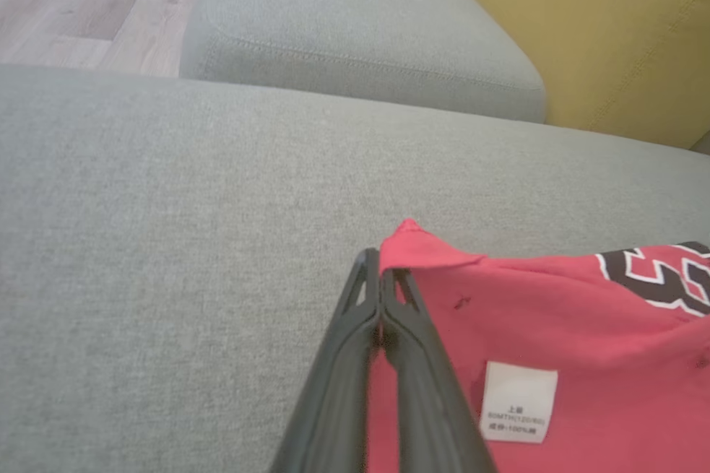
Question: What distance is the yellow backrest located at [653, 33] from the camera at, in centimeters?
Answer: approx. 48.6 centimeters

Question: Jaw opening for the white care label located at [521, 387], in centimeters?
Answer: approx. 2.8 centimeters

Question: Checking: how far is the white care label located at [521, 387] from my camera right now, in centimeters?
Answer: approx. 13.4 centimeters

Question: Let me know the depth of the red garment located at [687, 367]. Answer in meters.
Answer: approx. 0.143 meters

